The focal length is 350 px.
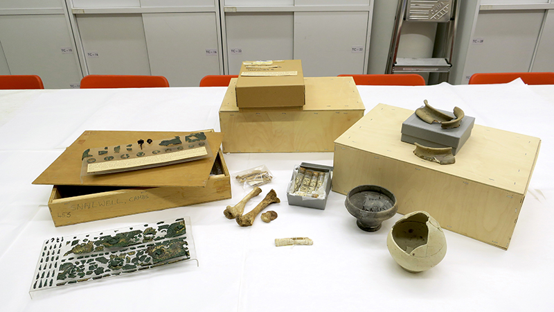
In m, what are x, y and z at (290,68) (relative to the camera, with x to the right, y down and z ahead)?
(0.06, -0.37, 1.47)

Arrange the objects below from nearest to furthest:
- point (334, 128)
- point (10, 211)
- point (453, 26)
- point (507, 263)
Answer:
point (507, 263), point (10, 211), point (334, 128), point (453, 26)

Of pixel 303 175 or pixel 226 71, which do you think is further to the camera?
pixel 226 71

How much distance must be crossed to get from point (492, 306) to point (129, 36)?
128 inches

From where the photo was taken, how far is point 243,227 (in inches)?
40.9

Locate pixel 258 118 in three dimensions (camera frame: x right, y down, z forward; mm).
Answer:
(-72, -148, 1372)

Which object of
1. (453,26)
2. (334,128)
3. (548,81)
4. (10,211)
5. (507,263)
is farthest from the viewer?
(453,26)

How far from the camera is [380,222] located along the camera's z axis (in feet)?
3.20

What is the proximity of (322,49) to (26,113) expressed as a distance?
228 centimetres

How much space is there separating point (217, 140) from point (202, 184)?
25 cm

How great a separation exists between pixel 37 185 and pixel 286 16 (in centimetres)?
241

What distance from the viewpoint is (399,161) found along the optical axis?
3.36 ft

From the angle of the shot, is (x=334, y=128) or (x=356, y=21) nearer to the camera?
(x=334, y=128)

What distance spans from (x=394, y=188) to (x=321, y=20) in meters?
2.33

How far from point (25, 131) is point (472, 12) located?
330 cm

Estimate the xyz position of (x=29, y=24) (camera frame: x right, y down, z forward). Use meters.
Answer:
(-2.15, -1.14, 3.05)

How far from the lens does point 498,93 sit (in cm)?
190

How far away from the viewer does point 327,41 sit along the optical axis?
310 cm

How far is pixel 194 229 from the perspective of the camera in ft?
3.37

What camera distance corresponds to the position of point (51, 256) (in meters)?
0.92

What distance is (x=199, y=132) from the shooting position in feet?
4.15

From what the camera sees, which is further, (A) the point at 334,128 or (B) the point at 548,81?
(B) the point at 548,81

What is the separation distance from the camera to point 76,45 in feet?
10.2
